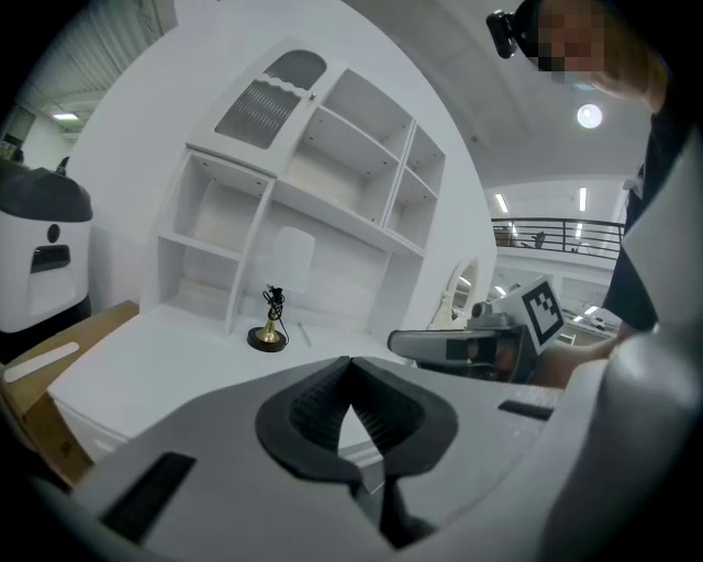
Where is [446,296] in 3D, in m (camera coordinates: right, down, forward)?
(0.804, 0.140, 1.299)

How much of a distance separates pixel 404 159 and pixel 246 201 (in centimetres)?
68.7

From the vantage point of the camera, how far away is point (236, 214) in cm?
56.4

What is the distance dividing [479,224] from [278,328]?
82.15 inches

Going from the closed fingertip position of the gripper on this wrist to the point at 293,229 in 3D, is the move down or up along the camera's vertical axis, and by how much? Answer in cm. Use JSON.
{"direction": "up", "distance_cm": 19.7}

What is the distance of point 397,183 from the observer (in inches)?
23.89

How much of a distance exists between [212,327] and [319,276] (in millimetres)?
488

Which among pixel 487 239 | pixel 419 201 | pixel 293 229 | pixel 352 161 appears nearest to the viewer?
pixel 293 229

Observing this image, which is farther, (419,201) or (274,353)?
(419,201)

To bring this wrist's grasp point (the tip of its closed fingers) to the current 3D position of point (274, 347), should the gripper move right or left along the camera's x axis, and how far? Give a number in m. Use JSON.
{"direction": "left", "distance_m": 0.249}

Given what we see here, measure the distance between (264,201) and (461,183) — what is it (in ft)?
5.500

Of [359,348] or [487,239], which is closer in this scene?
[359,348]

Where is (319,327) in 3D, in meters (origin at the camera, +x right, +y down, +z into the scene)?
(-0.164, 0.234, 0.795)

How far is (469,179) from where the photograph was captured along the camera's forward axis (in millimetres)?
1327

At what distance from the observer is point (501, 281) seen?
4.155 metres

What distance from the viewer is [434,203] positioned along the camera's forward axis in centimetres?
75.1

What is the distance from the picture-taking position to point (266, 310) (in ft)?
2.199

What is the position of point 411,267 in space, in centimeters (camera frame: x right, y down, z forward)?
(29.9, -6.7, 80.8)

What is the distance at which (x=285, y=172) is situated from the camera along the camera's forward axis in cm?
56.2

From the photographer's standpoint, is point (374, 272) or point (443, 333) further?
point (374, 272)

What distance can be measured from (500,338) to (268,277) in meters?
0.483

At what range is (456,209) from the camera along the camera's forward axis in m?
1.243

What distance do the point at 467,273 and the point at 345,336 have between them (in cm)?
142.4

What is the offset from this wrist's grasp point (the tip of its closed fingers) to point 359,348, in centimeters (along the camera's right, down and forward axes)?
(2.6, 25.3, 60.4)

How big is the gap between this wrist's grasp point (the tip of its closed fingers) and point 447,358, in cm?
8.5

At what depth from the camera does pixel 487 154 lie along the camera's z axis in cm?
270.7

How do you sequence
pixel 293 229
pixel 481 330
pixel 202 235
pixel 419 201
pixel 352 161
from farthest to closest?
pixel 419 201, pixel 352 161, pixel 202 235, pixel 293 229, pixel 481 330
